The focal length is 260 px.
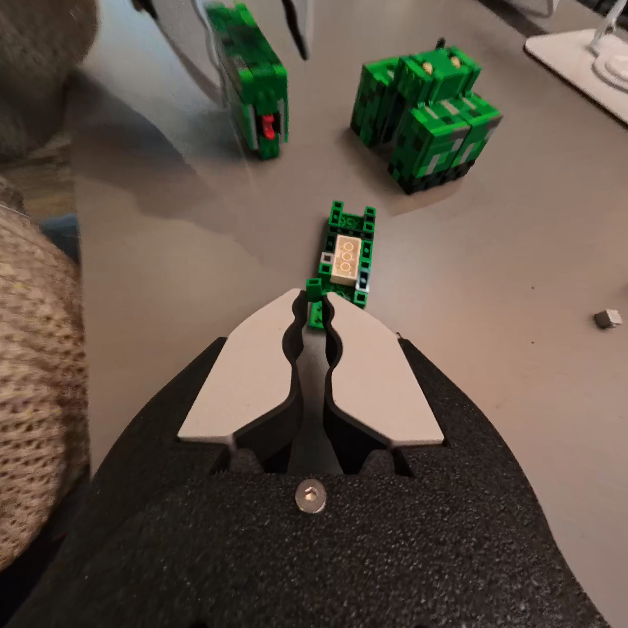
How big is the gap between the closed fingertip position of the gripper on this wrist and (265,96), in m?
0.154

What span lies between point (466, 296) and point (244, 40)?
0.792 feet

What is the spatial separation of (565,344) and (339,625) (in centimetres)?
21.7

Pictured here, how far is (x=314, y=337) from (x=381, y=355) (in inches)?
3.16

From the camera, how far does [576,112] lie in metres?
0.299

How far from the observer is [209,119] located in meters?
0.244

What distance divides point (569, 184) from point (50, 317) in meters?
0.439

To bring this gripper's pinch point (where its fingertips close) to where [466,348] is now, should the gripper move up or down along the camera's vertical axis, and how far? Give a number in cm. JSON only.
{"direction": "down", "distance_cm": 3.2}

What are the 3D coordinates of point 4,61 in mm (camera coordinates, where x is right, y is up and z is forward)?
(-225, 184, 191)

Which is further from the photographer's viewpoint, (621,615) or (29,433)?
(29,433)

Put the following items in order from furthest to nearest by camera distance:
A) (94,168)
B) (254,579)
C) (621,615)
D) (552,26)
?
(552,26), (94,168), (621,615), (254,579)

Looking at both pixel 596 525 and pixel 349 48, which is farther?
pixel 349 48

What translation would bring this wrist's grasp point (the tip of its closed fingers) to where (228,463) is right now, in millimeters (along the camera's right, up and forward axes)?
(-20, -44, -82)

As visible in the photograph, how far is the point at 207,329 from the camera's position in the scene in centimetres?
16.2

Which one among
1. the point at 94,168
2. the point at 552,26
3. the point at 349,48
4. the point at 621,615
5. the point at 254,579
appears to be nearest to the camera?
the point at 254,579

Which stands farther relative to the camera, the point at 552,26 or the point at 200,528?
the point at 552,26

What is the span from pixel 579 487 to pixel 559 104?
39.8 centimetres

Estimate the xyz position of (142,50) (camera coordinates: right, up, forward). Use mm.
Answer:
(-184, 282, 282)

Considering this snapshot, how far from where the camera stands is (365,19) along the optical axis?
0.354 meters

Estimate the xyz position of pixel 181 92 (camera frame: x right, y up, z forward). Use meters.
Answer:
(-0.129, 0.217, 0.258)

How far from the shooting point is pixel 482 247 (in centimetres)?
20.6

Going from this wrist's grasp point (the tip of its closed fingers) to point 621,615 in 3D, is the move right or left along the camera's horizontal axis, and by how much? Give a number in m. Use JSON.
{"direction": "right", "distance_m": 0.139}

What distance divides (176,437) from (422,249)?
19.6 cm

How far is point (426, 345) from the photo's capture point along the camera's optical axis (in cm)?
16.8

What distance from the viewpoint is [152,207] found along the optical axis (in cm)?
19.7

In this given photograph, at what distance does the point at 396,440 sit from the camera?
6.3 centimetres

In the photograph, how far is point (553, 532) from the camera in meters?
0.131
